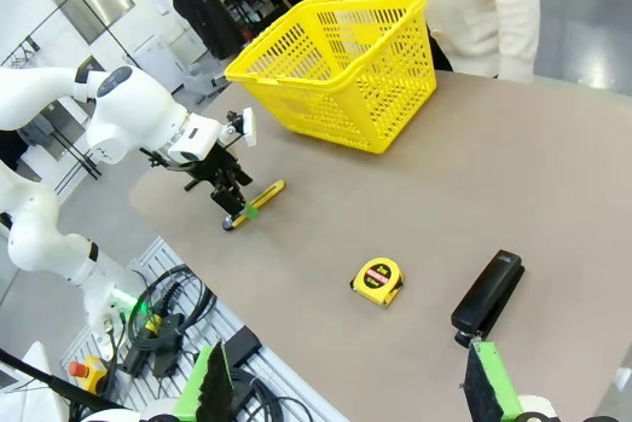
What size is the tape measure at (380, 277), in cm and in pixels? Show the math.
Actual size ≈ 5.9 cm
Opposite edges: (366, 298), (392, 261)
Size in pixels = √((392 - 366)² + (298 - 261)²) = 45 px
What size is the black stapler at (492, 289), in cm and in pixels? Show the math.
Actual size ≈ 11.8 cm
Opposite edges: (458, 341), (515, 255)
Size in pixels = √((515 - 458)² + (341 - 255)²) = 103 px
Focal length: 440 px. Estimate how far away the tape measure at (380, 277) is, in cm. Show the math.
Depth = focal length × actual size / size in pixels = 440 × 5.9 / 45 = 57.7 cm
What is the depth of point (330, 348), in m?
0.56
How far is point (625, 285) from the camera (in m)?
0.43
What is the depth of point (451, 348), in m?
0.49
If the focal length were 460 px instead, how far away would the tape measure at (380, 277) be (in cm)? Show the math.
Depth = focal length × actual size / size in pixels = 460 × 5.9 / 45 = 60.3 cm
